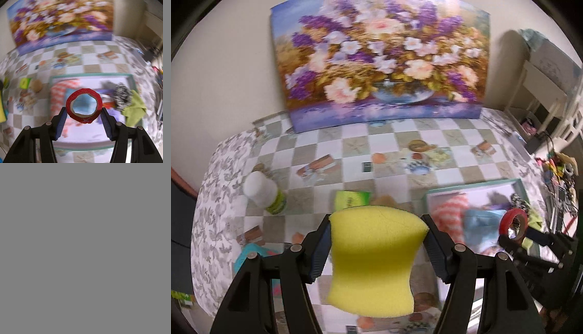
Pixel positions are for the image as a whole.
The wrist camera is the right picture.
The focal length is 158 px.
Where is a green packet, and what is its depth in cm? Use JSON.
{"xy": [353, 199], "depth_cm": 28.1}
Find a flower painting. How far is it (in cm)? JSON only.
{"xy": [380, 61], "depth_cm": 30.4}
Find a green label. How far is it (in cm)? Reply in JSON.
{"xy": [277, 204], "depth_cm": 25.8}
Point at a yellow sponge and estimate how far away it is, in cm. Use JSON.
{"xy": [375, 259], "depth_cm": 9.5}
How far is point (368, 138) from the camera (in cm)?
38.5
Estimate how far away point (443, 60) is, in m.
0.30
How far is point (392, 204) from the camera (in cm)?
28.7
